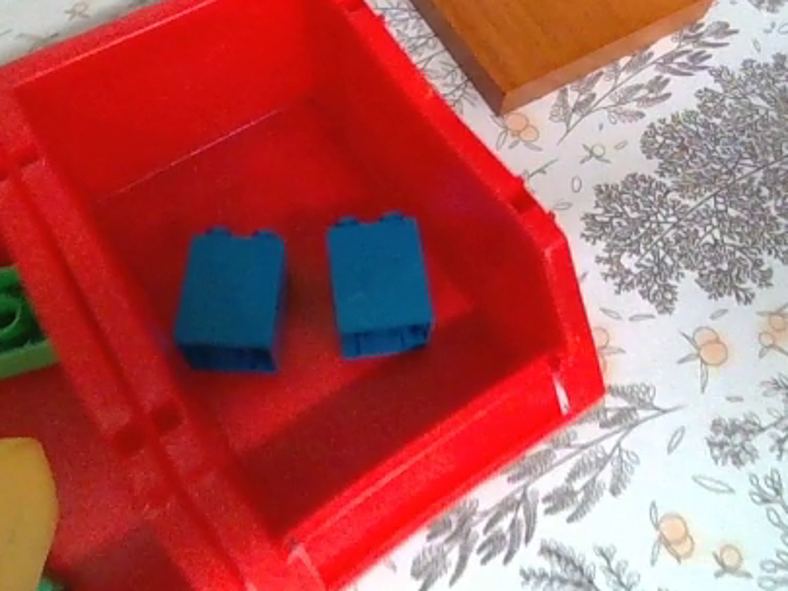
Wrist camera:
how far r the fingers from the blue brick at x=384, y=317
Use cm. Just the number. 15.4
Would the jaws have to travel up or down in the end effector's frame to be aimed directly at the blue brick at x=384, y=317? down
